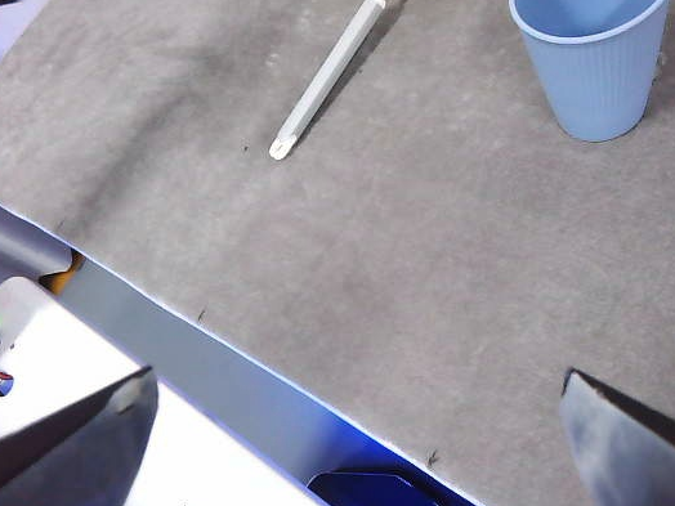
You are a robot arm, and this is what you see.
Q: The spot at pixel [123, 12] closer than 380 mm to the lens? Reply YES or NO.
A: NO
Q: The spot at pixel [639, 155] closer than 520 mm to the lens? Reply YES or NO.
A: YES
Q: The spot at pixel [374, 162] closer than 200 mm to the lens? Reply YES or NO.
A: NO
Q: The spot at pixel [209, 304] closer than 200 mm to the lens? Reply YES or NO.
A: NO
Q: The spot at pixel [240, 243] closer than 200 mm to the lens? Reply YES or NO.
A: NO
